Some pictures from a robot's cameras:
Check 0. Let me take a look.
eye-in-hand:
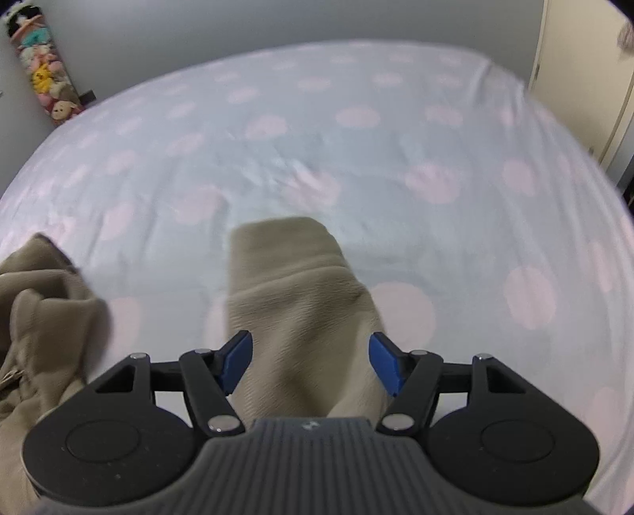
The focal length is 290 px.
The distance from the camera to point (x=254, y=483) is 4.2 cm.
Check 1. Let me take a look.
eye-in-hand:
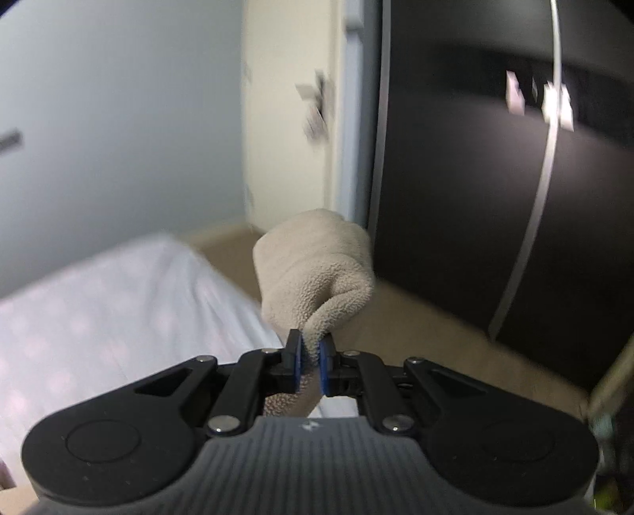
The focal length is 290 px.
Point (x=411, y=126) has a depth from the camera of 107.6 cm.
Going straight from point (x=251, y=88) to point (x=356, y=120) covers 82.1 cm.
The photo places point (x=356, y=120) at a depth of 118.3 cm.
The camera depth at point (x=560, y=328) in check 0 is 20.2 cm.
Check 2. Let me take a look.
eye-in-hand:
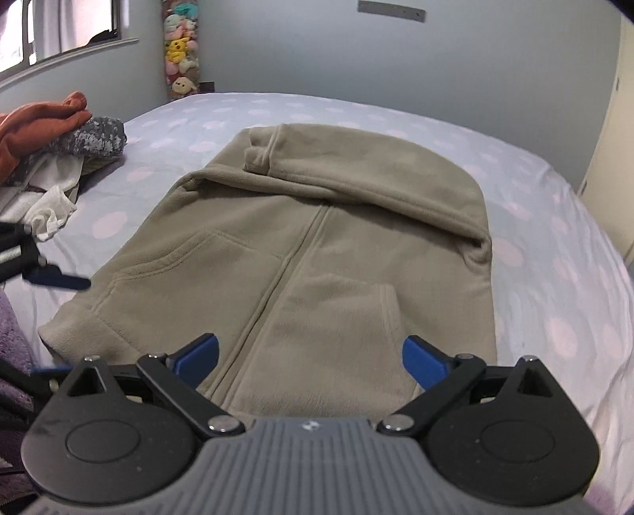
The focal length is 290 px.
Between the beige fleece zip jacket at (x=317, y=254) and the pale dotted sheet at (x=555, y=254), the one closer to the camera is the beige fleece zip jacket.
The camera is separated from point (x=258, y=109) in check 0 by 45.2 cm.
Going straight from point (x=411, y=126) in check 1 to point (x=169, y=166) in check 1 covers 133.1 cm.
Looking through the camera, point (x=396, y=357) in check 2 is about 25.3 cm away.
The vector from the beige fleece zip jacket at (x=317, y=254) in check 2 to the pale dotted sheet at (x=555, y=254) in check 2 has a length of 46.3 cm.
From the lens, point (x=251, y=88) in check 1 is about 155.0 cm away.
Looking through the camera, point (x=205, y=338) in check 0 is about 23.5 cm away.
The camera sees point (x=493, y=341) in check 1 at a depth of 116.4 cm.
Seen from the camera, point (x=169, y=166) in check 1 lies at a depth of 151.5 cm.
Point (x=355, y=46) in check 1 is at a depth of 99.7 cm.
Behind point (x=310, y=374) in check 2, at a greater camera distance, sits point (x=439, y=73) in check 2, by 116.8 cm.
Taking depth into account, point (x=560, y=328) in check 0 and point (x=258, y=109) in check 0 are 53.0 cm apart.
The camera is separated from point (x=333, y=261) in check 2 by 35.4 cm.
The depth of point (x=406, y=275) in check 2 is 34.7 cm.
